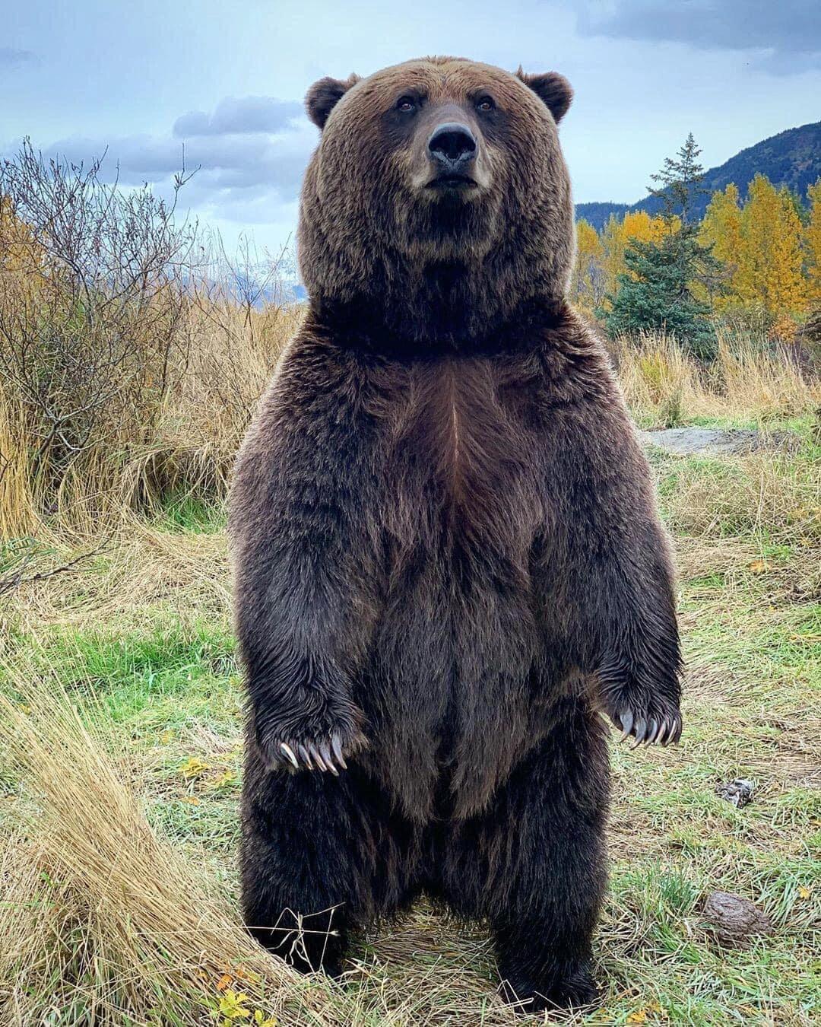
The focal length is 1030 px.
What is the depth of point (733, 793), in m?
3.885
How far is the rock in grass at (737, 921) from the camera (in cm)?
302.7
